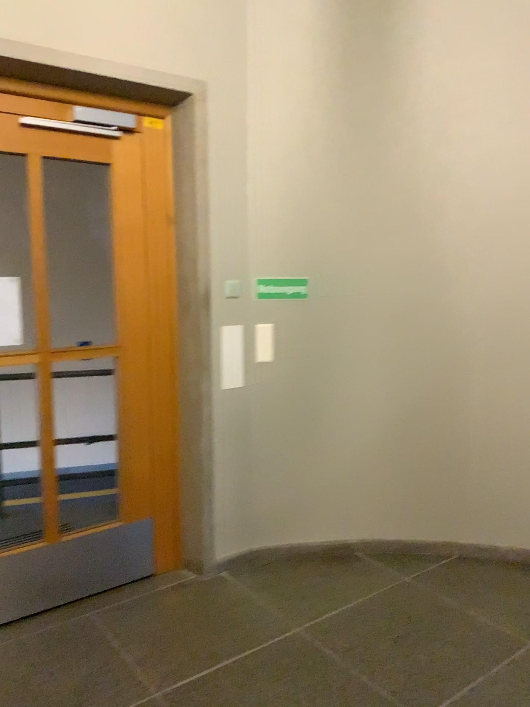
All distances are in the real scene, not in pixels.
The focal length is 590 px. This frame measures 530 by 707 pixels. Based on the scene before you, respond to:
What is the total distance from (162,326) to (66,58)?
1253mm

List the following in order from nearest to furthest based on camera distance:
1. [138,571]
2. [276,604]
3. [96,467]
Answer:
[276,604]
[138,571]
[96,467]

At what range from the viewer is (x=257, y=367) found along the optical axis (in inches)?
124

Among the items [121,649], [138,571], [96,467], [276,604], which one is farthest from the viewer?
[96,467]

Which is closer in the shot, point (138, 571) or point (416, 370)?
point (138, 571)

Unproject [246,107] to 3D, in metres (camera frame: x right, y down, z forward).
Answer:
(-0.09, -1.20, 2.96)

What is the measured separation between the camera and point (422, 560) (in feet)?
10.5

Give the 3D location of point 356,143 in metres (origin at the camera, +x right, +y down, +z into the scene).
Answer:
(0.48, -1.06, 3.08)

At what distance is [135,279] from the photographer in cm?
287

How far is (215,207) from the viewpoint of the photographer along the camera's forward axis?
2.91 metres

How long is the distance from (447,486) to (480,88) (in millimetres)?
2120

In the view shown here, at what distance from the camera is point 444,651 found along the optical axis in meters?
2.43

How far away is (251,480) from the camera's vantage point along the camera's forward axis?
320 cm

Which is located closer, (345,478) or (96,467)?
(345,478)

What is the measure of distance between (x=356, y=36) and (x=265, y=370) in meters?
1.78

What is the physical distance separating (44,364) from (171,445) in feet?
2.60

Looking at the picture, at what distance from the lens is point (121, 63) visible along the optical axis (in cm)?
253

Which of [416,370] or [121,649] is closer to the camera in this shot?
[121,649]

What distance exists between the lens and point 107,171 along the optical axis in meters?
2.78

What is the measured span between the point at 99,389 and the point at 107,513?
0.84 meters

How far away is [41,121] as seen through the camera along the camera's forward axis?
2.51 meters

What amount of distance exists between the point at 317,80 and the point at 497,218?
117 centimetres

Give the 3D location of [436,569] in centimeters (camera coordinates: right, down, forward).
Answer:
(91, 118, 311)
